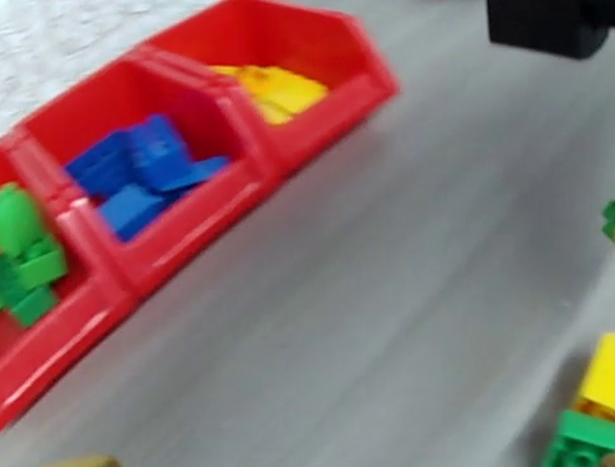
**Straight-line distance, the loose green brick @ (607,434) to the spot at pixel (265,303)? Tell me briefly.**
Looks like 20.0cm.

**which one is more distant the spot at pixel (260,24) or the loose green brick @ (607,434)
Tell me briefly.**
It's the spot at pixel (260,24).

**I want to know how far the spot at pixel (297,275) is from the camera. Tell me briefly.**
Approximately 32.0cm.

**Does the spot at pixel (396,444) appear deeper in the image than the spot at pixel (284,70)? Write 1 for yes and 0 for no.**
0

